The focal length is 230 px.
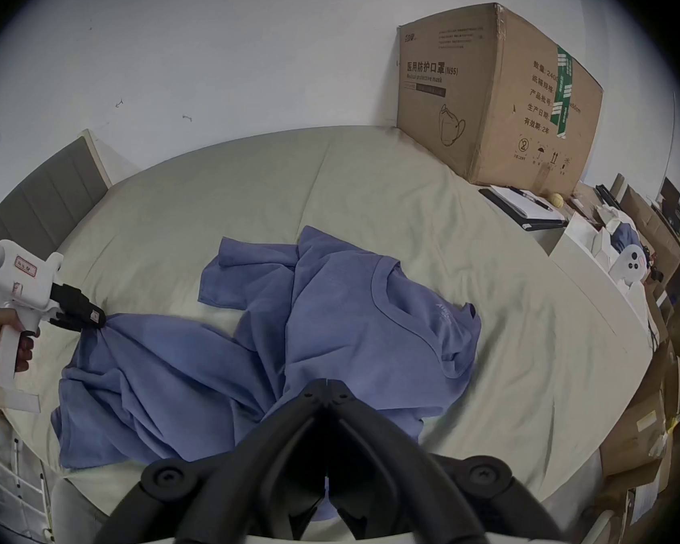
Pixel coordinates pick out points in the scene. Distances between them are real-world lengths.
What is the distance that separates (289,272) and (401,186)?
0.326m

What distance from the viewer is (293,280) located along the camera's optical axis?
0.243 metres

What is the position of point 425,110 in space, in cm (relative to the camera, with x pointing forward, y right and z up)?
(63.1, 30.2, 55.7)

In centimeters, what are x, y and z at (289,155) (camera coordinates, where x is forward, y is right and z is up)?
(59.6, -14.0, 33.8)

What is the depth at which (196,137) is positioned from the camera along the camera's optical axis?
2.573ft

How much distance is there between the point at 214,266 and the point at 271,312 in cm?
12.6

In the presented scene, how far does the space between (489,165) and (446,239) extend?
339 mm

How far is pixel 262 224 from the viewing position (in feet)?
1.179

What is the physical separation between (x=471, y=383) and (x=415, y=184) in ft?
1.321

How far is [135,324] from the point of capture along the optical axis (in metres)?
0.205

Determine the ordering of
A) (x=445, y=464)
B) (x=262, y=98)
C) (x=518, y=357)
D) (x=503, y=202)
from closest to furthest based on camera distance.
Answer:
1. (x=445, y=464)
2. (x=518, y=357)
3. (x=503, y=202)
4. (x=262, y=98)

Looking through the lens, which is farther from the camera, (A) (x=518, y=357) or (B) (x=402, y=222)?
(B) (x=402, y=222)

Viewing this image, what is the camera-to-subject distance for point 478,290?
26.9 cm

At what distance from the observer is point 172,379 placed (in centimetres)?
17.4

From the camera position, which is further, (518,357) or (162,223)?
(162,223)

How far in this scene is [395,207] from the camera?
39.1 centimetres

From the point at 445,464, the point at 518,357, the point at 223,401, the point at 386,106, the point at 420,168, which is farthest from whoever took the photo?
the point at 386,106

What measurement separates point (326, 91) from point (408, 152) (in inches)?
19.31

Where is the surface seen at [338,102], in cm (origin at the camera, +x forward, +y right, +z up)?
(81.1, 0.6, 72.5)

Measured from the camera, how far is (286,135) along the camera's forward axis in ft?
2.536

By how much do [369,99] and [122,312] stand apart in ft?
3.599

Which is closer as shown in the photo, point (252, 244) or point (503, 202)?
point (252, 244)

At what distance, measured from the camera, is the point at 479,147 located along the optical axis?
442mm
